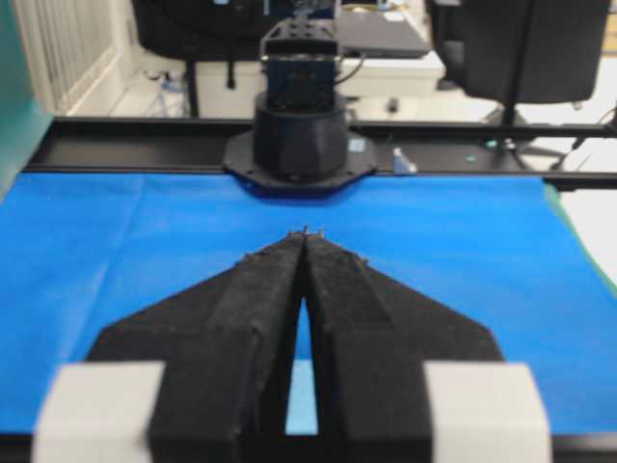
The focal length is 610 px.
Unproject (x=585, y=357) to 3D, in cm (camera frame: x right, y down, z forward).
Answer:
(25.4, 11.5, 53.9)

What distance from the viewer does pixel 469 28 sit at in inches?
75.50

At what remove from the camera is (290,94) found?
0.79 m

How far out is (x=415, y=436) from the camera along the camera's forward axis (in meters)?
0.08

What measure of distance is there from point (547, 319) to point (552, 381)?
8.6cm

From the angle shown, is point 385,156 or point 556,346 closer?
point 556,346

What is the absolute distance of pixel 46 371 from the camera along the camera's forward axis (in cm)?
52.2

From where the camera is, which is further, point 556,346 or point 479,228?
point 479,228

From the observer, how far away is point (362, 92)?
50.39 inches

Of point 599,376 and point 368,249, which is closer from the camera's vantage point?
point 599,376

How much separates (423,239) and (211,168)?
32.8 centimetres

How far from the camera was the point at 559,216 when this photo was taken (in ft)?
2.48

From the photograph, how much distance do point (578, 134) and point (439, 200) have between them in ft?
1.21

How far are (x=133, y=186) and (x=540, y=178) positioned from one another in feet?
1.82

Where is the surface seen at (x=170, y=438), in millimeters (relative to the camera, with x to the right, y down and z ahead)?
(-17, 27, 80)

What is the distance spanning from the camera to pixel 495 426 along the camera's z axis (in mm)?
73

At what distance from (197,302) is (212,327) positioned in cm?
1.2

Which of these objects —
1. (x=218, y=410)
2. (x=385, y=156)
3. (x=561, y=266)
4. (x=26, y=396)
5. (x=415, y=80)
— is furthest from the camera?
(x=415, y=80)

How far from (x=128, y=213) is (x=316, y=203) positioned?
0.23 metres

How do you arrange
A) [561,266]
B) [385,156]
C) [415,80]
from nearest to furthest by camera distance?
[561,266], [385,156], [415,80]

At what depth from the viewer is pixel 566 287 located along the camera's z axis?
2.066 feet

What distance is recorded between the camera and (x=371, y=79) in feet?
4.15

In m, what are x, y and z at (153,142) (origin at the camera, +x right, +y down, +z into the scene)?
(-0.226, -0.134, 0.966)
